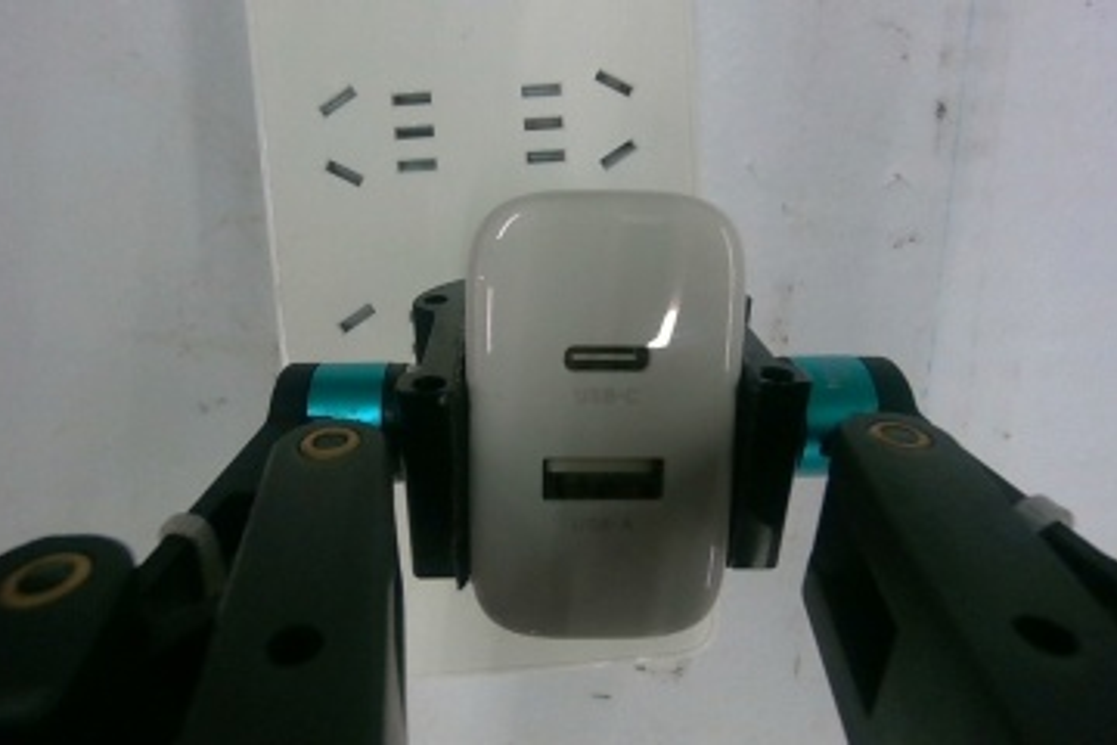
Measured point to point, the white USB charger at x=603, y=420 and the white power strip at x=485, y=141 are 0.071 metres apart.
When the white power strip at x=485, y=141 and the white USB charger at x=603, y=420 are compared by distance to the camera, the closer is the white USB charger.
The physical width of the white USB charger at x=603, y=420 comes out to 0.033 metres.
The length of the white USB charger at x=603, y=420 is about 0.058 metres.
